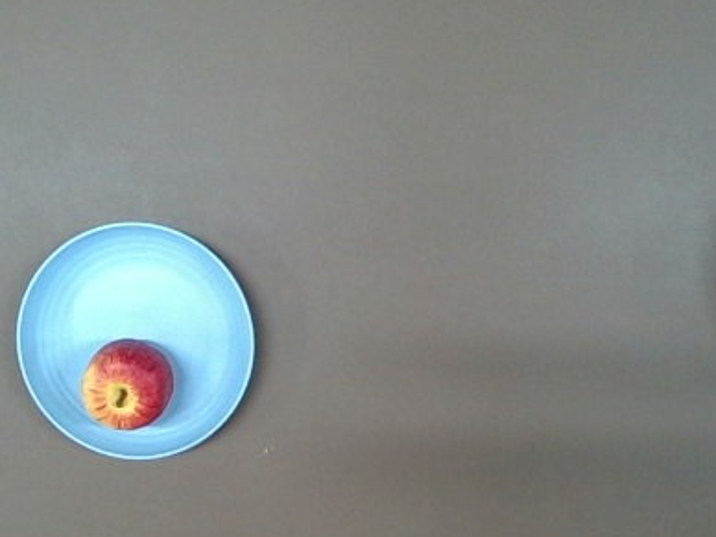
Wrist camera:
distance from camera to the pale blue plate?
A. 35 centimetres
B. 61 centimetres
=> B
Could you tell me whether the red apple would fit into a gap 3 centimetres wide?
A. Yes
B. No
=> B
What's the straight distance from the pale blue plate @ (165, 285) over to the red apple @ (128, 382)?
A. 7 centimetres
B. 10 centimetres
=> B
